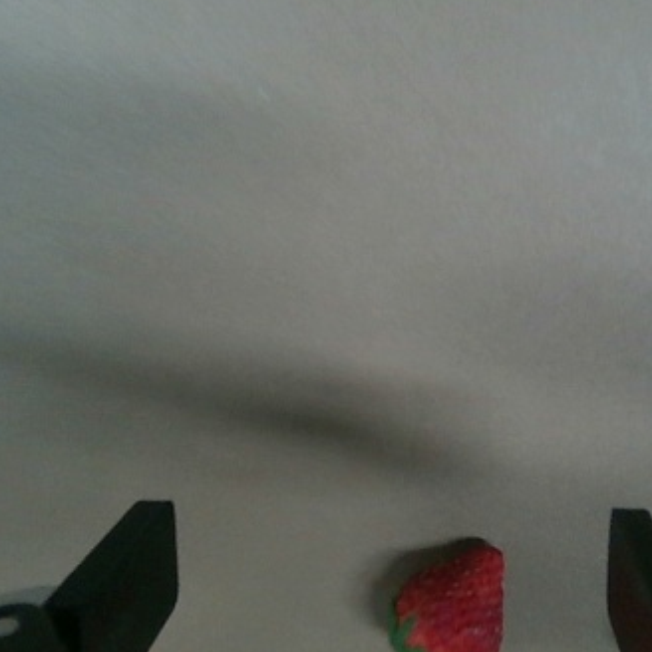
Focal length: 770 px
fingertip-to-strawberry lateral offset - Right: 1.4 centimeters.
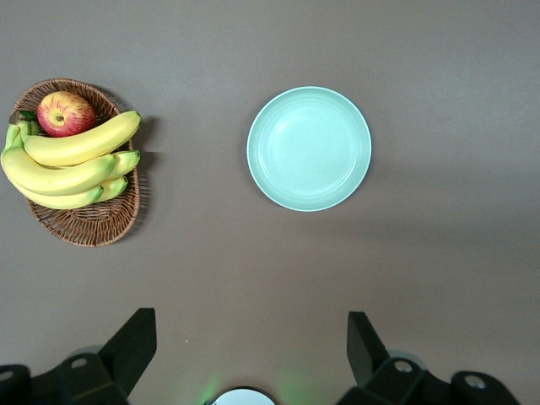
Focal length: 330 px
fingertip-to-plate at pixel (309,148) lateral offset - Right: 7.1 centimeters.
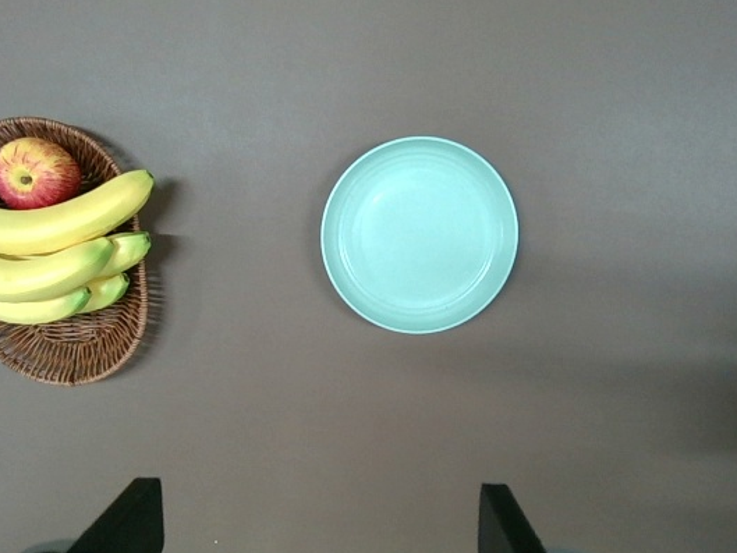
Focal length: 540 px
fingertip-to-mint-green plate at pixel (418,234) lateral offset - Right: 7.6 centimeters.
